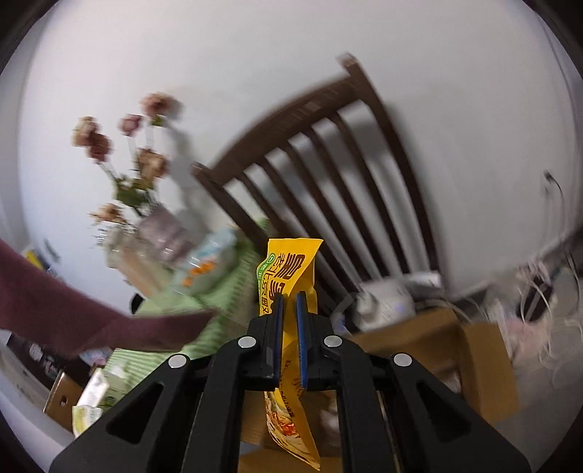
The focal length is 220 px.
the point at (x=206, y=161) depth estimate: 55 cm
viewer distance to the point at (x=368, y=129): 42 cm
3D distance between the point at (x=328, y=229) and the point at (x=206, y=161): 37 cm
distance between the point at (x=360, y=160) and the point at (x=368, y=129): 12 cm
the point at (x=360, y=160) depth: 36 cm
